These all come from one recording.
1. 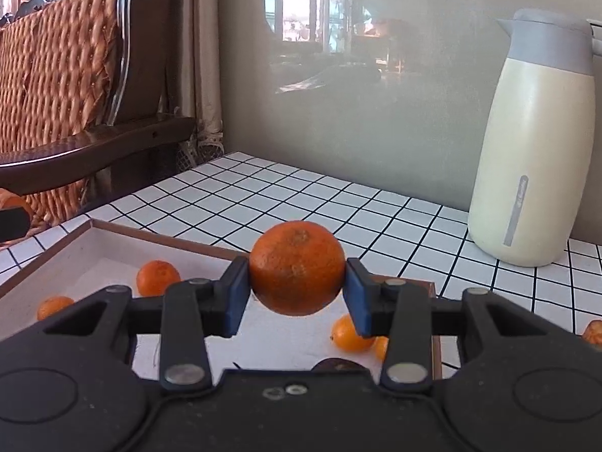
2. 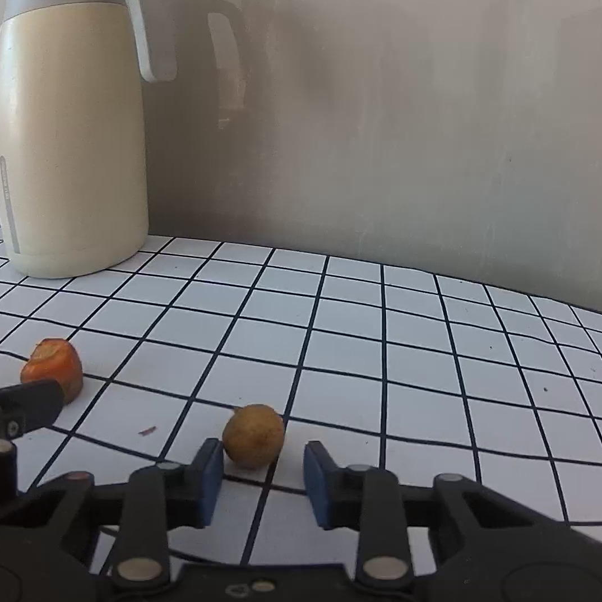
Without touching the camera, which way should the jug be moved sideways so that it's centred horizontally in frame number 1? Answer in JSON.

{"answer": "left"}

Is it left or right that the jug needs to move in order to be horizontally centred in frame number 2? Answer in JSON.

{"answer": "right"}

